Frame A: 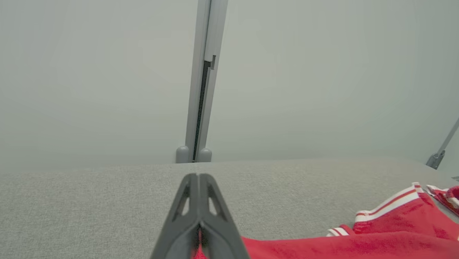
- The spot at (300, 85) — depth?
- 799 mm from the camera.
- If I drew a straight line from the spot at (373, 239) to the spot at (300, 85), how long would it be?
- It comes to 607 mm.
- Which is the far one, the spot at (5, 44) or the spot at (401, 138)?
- The spot at (401, 138) is farther.
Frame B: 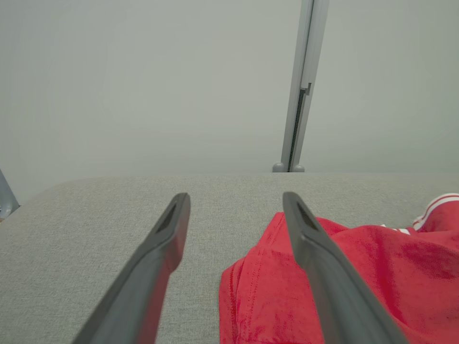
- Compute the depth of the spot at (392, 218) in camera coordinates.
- Somewhere near 332 mm.
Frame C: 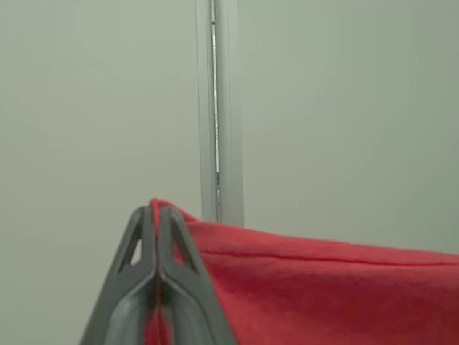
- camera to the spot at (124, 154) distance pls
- Somewhere near 508 mm.
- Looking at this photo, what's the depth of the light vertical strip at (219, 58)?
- Somewhere near 586 mm.
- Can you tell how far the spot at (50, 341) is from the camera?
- The depth is 444 mm.
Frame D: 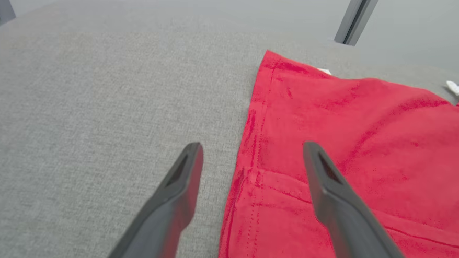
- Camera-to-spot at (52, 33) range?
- The spot at (52, 33) sits about 320 mm away.
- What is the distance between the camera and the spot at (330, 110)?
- It's about 244 mm away.
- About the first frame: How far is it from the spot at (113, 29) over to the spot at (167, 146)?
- Looks like 336 mm.
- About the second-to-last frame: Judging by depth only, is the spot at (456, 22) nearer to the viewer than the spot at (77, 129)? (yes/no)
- No
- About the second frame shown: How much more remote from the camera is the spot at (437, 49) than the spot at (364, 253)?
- Looks like 406 mm.
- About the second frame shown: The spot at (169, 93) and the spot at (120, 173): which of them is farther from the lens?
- Farther: the spot at (120, 173)
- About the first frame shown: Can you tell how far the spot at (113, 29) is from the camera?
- Depth: 589 mm.
